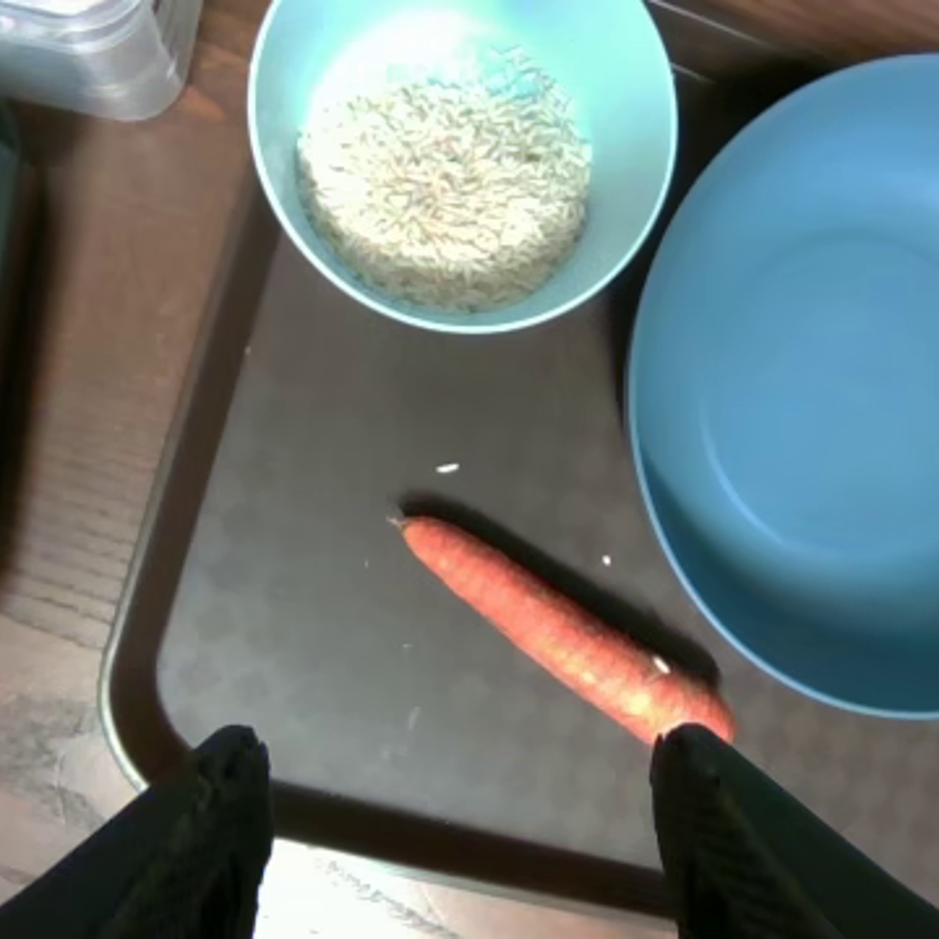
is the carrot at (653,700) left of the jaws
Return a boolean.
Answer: False
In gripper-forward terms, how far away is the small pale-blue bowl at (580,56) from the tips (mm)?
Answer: ~218 mm.
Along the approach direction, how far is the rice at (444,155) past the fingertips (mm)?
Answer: ~209 mm.
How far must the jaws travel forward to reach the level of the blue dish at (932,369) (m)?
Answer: ~0.22 m.
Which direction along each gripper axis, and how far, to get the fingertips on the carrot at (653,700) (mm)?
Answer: Right: 63 mm / down: 113 mm / forward: 140 mm.
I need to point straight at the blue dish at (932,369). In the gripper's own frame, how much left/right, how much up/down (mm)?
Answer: Right: 172 mm / down: 28 mm.
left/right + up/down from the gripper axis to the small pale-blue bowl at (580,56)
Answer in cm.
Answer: Right: 4 cm / up: 7 cm.
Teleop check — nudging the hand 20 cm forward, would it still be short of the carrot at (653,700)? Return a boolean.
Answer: False
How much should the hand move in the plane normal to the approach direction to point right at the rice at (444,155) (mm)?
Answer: Left: 3 mm / up: 44 mm.
